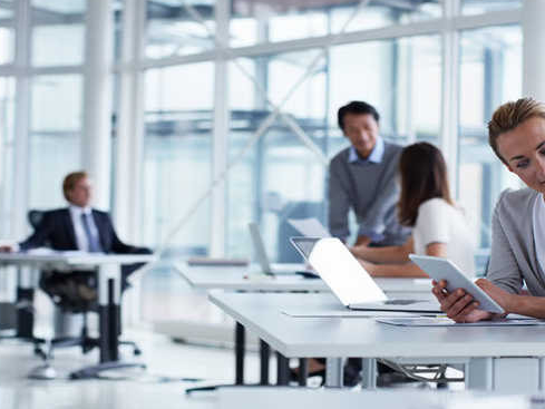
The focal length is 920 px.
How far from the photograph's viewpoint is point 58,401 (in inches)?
201

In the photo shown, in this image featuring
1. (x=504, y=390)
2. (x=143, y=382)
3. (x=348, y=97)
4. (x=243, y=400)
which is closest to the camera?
(x=243, y=400)

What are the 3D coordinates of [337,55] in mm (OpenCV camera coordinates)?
(518, -1193, 7342)

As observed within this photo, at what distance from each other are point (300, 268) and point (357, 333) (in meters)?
2.83

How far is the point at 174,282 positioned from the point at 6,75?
2.50 meters

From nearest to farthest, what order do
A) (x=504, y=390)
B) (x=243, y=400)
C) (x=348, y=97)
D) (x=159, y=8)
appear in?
1. (x=243, y=400)
2. (x=504, y=390)
3. (x=348, y=97)
4. (x=159, y=8)

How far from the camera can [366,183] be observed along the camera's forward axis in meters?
4.91

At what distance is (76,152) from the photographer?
8.82m

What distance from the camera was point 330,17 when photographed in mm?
7405

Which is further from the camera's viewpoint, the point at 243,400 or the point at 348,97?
the point at 348,97

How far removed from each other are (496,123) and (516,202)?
0.26 metres

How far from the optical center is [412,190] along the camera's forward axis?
3741 millimetres

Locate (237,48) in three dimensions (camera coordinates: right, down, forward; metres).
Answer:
(-0.29, -1.34, 7.96)

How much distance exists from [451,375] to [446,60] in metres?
3.23

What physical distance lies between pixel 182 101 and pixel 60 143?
4.18 ft

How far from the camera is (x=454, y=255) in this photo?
360cm

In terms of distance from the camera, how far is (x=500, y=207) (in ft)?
8.38

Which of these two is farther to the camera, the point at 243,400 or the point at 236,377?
the point at 236,377

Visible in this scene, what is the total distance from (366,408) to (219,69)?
24.1ft

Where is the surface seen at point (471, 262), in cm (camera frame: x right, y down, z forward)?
(84, 24, 383)

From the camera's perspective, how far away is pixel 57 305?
6387mm

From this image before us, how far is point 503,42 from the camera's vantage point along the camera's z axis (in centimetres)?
635

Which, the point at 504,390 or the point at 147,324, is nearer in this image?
the point at 504,390
